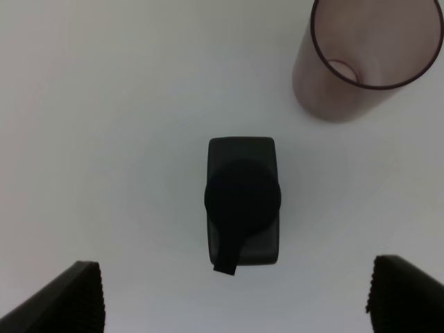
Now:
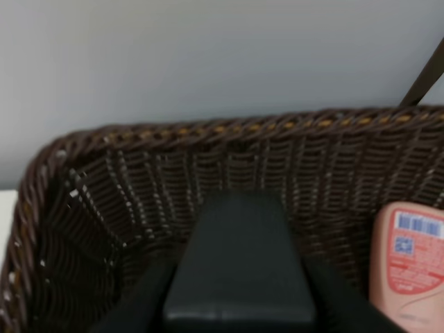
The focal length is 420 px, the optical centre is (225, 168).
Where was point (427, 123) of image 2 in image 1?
out of view
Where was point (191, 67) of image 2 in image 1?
out of view
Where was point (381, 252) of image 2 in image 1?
out of view
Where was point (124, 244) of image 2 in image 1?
out of view
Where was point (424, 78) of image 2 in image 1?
out of view
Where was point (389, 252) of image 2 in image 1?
out of view
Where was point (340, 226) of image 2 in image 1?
out of view
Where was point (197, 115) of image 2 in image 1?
out of view
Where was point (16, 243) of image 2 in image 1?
out of view
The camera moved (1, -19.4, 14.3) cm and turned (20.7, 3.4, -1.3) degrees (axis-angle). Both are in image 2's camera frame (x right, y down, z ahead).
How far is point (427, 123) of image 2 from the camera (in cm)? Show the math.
Match in image 1: out of view, so can't triangulate
Depth by eye ~ 24.9 cm
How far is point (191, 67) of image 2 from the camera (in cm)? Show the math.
Match in image 1: out of view, so can't triangulate
Depth by eye ~ 26.5 cm
